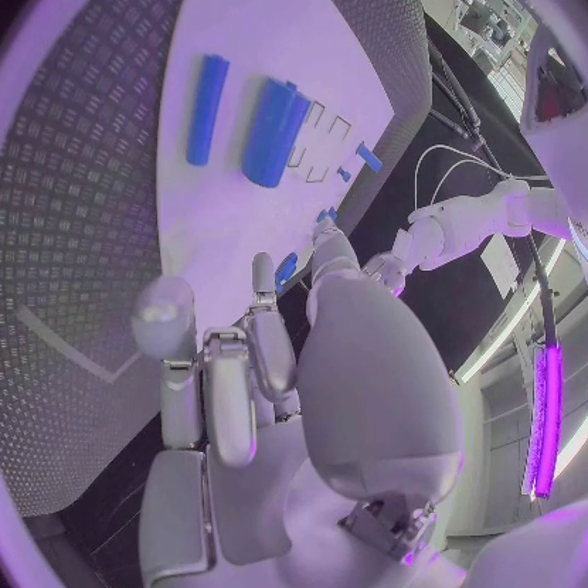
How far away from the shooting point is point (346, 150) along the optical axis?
24.9 centimetres

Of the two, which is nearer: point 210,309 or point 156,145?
point 156,145

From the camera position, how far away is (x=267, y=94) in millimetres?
102

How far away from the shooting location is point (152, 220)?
4.54 inches

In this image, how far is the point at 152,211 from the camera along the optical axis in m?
0.111

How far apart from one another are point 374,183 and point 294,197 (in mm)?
401

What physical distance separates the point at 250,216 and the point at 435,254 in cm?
35.4

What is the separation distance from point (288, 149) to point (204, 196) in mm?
71

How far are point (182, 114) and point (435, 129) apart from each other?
2.597 ft

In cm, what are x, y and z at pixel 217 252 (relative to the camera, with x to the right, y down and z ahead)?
(-8.2, -3.6, 19.7)

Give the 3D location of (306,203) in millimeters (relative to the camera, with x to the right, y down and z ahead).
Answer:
(18, -109, 276)

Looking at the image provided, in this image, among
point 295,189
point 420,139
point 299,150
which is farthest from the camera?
point 420,139

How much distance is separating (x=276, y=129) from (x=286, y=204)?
0.127 m

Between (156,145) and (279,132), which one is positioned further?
(279,132)

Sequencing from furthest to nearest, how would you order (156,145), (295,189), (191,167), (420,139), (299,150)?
(420,139) → (295,189) → (299,150) → (191,167) → (156,145)

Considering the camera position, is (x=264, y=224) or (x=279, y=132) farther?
(x=264, y=224)

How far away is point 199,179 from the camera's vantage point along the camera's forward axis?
0.123m

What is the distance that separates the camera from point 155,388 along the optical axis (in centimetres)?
25.5

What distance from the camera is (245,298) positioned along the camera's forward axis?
339 millimetres

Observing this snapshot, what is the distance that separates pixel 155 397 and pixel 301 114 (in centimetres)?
38.2

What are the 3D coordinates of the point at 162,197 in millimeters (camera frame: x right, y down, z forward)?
(-90, -53, 109)

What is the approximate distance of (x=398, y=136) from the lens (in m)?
0.378

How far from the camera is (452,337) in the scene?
926 millimetres
